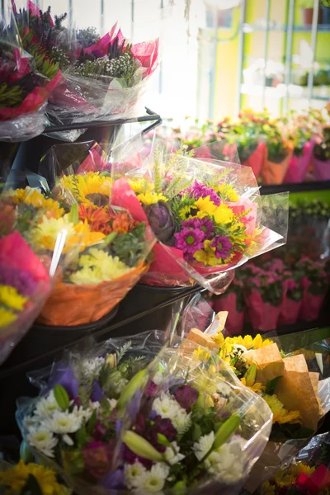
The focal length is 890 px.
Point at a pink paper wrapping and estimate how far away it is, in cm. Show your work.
Position in the image: (299, 165)
Edges: (288, 183), (313, 140)
Size in pixels = sqrt((313 - 288)^2 + (183 - 140)^2) = 50 px
Actual size: about 16.6 cm
Depth = focal length * actual size / size in pixels = 890 * 16.6 / 50 = 295.5 cm
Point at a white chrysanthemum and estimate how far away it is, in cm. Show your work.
Position in the image: (228, 462)
Edges: (221, 480), (238, 437)
Size in pixels = sqrt((238 - 221)^2 + (480 - 437)^2) = 46 px
Actual size: about 7.7 cm
Depth = focal length * actual size / size in pixels = 890 * 7.7 / 46 = 149.0 cm
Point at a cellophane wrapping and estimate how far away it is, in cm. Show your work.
Position in the image: (148, 420)
Edges: (19, 410), (269, 427)
Size in pixels = sqrt((269 - 19)^2 + (427 - 410)^2) = 251 px
Actual size: about 42.4 cm
Depth = focal length * actual size / size in pixels = 890 * 42.4 / 251 = 150.3 cm
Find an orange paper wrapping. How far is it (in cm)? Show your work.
Position in the image: (87, 299)
Edges: (37, 319), (147, 270)
Size in pixels = sqrt((147 - 37)^2 + (319 - 270)^2) = 120 px
Actual size: about 19.9 cm
Depth = focal length * actual size / size in pixels = 890 * 19.9 / 120 = 147.6 cm
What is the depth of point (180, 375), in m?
1.664
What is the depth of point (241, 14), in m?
3.542
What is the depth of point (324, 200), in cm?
344.7
